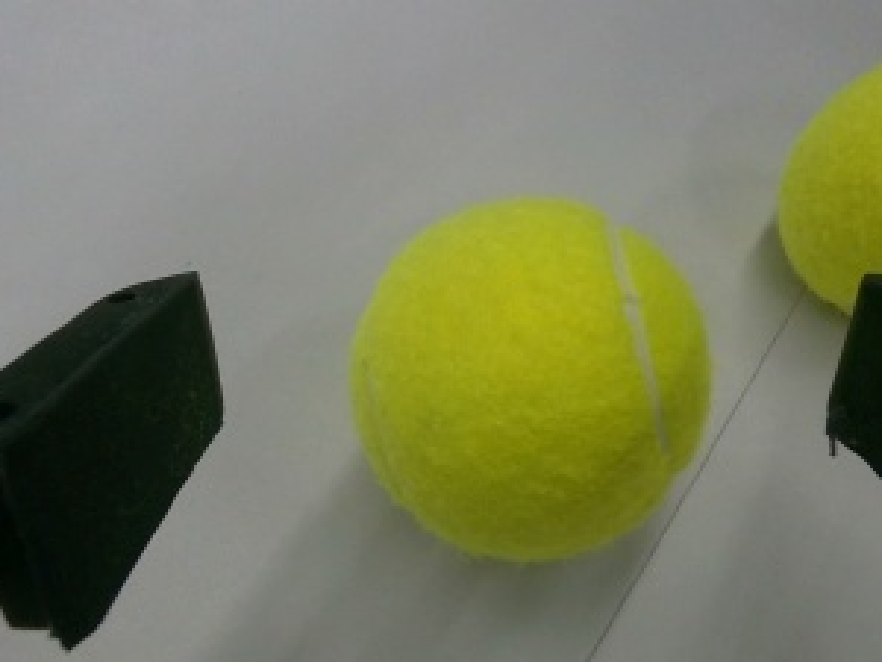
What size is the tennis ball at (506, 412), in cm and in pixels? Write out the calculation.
True size ≈ 6.0 cm
Edge pixels: (429, 529), (628, 230)
Size in pixels = √((628 - 429)² + (529 - 230)²) = 359 px
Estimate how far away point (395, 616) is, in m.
0.131
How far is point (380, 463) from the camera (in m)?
0.110
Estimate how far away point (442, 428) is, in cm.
9.5
